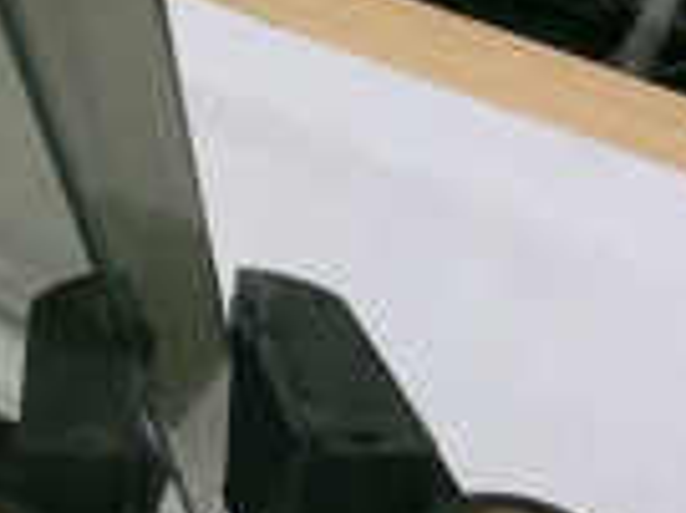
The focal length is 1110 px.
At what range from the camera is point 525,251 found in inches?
10.63

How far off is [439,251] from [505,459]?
6.2 cm

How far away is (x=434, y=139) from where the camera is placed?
0.304 metres

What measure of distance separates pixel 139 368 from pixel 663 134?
0.317 metres

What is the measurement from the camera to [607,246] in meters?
0.279

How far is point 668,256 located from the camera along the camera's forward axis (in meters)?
0.279

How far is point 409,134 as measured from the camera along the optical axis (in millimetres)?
305

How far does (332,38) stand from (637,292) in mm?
167

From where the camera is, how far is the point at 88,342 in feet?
0.293

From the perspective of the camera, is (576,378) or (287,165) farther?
(287,165)

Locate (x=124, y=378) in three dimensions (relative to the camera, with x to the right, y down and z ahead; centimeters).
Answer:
(-1.7, 0.9, 8.5)

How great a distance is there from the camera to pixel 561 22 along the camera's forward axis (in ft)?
6.433

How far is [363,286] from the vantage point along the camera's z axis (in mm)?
247

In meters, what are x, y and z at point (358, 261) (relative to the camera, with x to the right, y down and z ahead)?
(0.002, 0.001, 0.255)

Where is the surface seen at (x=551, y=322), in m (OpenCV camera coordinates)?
(0.042, 0.014, 0.251)

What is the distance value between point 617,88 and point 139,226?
13.20 inches

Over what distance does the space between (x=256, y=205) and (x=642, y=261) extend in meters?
0.089

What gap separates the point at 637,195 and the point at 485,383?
0.298ft

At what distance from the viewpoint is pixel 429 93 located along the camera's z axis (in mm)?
324
